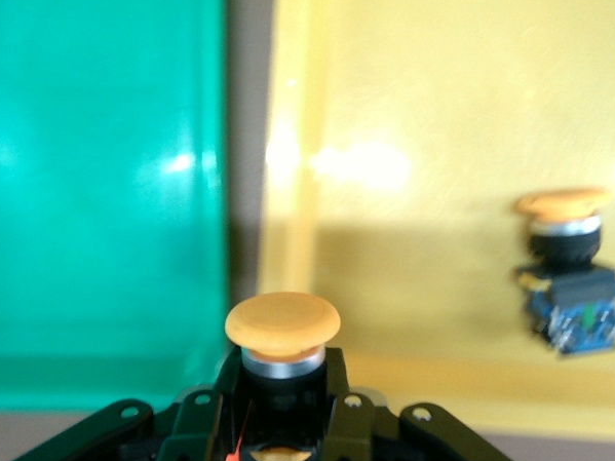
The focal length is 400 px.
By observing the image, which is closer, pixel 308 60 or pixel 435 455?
pixel 435 455

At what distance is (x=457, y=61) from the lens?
0.673 feet

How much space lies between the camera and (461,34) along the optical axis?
20.4 cm

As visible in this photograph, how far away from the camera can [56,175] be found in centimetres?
21.9

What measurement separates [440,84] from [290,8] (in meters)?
0.086

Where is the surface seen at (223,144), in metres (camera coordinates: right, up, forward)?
(-0.041, 0.042, 0.196)

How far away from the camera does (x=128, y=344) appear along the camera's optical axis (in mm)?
224

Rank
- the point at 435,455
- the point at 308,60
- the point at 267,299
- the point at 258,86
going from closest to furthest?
the point at 435,455 → the point at 267,299 → the point at 308,60 → the point at 258,86

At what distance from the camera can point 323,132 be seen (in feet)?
0.681

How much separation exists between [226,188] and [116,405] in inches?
4.85

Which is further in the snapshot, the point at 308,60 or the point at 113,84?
the point at 113,84

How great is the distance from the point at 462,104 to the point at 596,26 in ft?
0.261

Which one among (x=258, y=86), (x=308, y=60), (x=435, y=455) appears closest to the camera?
(x=435, y=455)

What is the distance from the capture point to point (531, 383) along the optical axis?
0.208 meters

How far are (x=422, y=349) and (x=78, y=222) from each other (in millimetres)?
202

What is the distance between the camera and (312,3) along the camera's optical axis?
0.606 feet

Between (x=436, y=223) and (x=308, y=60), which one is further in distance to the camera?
(x=436, y=223)

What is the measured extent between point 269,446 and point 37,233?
0.180 metres

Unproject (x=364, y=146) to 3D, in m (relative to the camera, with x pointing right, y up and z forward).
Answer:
(0.031, 0.045, 0.210)

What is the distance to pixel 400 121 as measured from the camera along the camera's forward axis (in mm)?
209

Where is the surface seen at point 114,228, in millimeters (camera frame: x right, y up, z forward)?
(-106, 1, 220)

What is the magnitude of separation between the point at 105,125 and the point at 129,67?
0.034 meters

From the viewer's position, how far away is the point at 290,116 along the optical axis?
0.610ft
